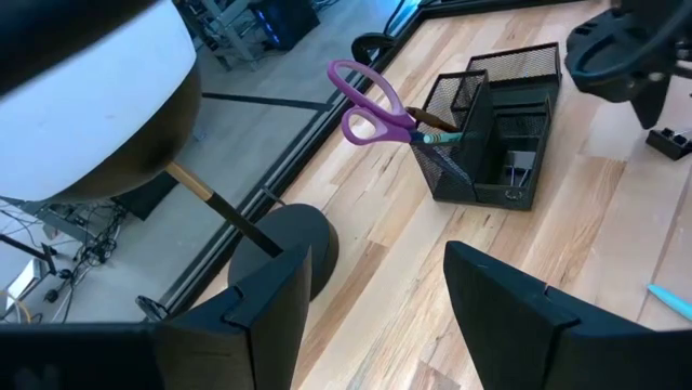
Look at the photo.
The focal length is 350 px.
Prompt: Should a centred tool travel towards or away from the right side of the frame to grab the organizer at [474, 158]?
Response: Towards.

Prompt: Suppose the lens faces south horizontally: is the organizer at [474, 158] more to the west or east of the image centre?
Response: West.

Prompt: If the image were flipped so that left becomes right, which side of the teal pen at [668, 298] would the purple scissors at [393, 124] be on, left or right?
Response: Right.

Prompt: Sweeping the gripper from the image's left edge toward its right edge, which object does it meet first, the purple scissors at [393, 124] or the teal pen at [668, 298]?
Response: The purple scissors.

